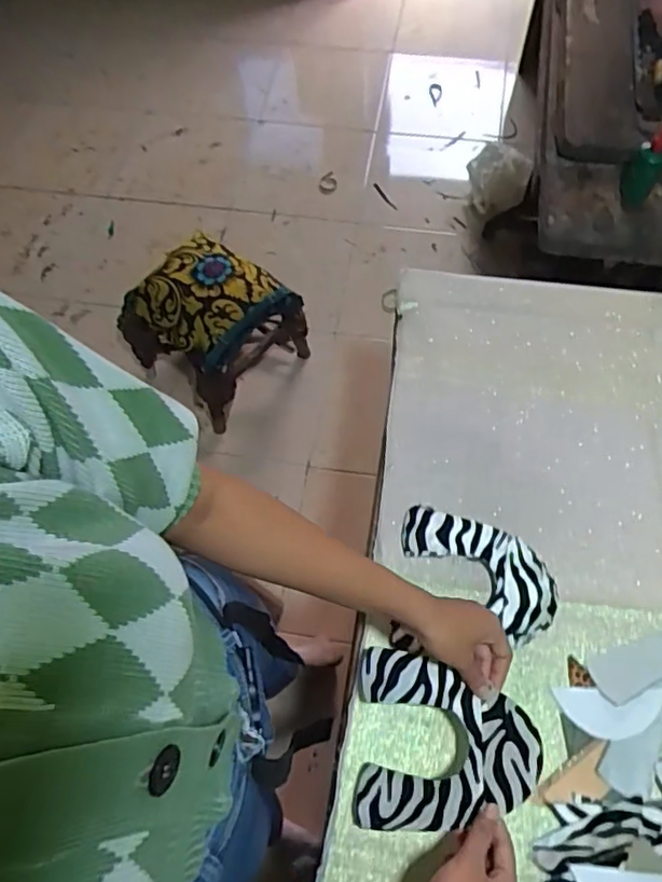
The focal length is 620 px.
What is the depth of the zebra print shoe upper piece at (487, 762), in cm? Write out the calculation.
Endpoints: (362, 766), (543, 766)
True size ≈ 16.5 cm
Size in pixels = 543 - 362 = 181 px
Depth = focal length * true size / size in pixels = 620 * 16.5 / 181 = 56.5 cm
